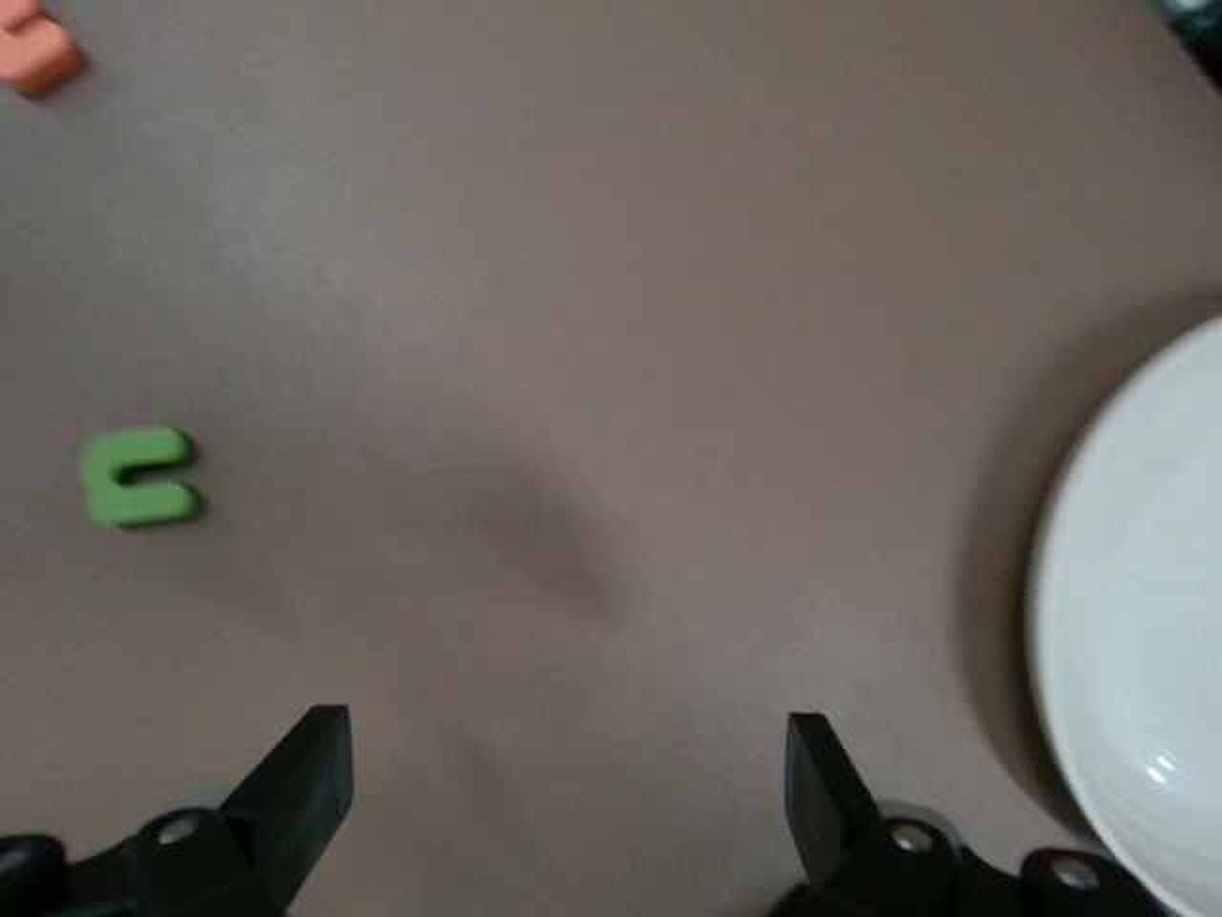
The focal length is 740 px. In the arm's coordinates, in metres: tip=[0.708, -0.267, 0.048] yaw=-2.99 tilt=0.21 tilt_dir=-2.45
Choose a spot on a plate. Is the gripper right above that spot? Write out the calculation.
Plate: at (1127, 572)
Spot straight below the gripper: (549, 683)
Gap right in the image: about 0.194 m
Gap up in the image: about 0.025 m
Image right, in the arm's axes = (cos(yaw), sin(yaw)) = (cos(-2.99), sin(-2.99)) = (-0.989, -0.151)
Image up, in the arm's axes = (-sin(yaw), cos(yaw)) = (0.151, -0.989)
Move = gap right * image right + gap up * image up = 0.194 * (-0.989, -0.151) + 0.025 * (0.151, -0.989) = (-0.188, -0.054) m
Target = tip + move = (0.708, -0.267) + (-0.188, -0.054) = (0.520, -0.321) m
Distance to move = sqrt((-0.188)^2 + (-0.054)^2) = 0.196 m
Lined up (within 0.02 m)? 0.196 >= 0.02, so no
